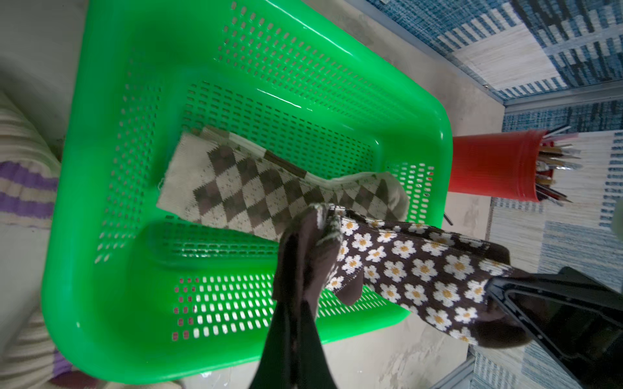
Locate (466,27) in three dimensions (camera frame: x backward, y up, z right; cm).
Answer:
(-36.8, 25.6, 28.0)

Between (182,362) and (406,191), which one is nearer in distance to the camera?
(182,362)

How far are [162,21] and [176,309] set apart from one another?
190mm

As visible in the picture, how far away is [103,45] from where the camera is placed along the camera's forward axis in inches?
4.30

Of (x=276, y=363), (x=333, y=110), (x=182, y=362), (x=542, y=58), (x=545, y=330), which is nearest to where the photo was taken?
(x=276, y=363)

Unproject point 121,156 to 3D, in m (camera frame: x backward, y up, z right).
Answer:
(-0.134, 0.019, -0.111)

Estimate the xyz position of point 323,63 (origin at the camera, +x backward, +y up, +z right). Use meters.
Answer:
(-0.204, 0.110, 0.021)

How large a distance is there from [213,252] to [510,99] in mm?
804

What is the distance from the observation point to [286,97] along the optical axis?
256 mm

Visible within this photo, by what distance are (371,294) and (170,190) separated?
9.43 inches

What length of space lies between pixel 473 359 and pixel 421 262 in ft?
2.498

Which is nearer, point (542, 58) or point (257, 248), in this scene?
point (257, 248)

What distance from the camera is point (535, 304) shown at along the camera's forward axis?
0.178 metres

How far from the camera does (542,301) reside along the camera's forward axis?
0.176 metres

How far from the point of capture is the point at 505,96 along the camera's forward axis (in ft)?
1.902

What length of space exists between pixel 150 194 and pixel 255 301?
13.1cm

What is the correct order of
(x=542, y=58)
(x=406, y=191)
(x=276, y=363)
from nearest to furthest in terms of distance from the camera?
(x=276, y=363), (x=406, y=191), (x=542, y=58)

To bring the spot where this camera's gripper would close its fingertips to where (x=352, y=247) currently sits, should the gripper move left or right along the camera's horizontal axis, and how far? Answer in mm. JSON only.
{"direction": "right", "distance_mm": 49}

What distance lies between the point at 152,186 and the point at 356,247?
0.638ft

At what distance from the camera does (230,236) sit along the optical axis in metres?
0.237

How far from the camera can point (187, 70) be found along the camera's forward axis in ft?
0.656

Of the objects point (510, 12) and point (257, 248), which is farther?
point (510, 12)

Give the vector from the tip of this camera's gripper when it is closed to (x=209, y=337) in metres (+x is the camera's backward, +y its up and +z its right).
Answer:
(-0.063, -0.051, -0.067)

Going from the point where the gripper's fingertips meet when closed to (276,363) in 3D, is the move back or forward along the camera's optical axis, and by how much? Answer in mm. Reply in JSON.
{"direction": "back", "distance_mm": 33}

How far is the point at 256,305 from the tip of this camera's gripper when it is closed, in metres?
0.122

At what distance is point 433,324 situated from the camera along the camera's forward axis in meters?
0.205

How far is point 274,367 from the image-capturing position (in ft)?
0.201
